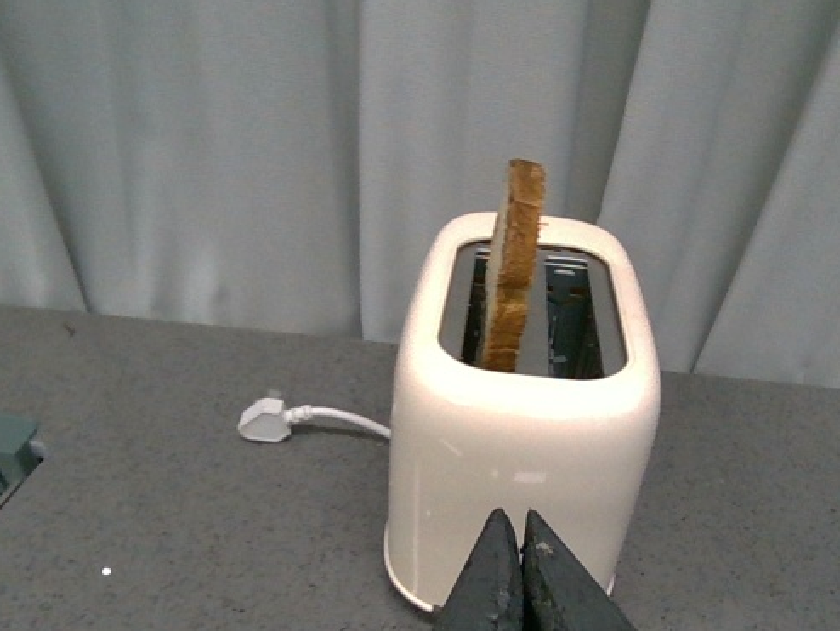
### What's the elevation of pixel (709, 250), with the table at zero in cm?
Its height is 11.9 centimeters.

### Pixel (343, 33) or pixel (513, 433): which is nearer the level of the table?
Pixel (513, 433) is lower.

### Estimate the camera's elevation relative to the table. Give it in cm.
It's 32.9 centimeters up.

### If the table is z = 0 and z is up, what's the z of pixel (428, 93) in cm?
It's 22.3 centimeters up.

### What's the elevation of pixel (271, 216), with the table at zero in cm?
It's 11.3 centimeters up.

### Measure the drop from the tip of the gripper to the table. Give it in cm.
The tips are 25.4 centimeters up.

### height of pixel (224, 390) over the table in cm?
Its height is 0.0 centimeters.

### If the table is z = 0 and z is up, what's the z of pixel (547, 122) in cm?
It's 20.8 centimeters up.

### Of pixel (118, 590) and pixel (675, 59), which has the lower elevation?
Pixel (118, 590) is lower.

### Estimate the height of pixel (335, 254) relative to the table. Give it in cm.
It's 8.4 centimeters up.

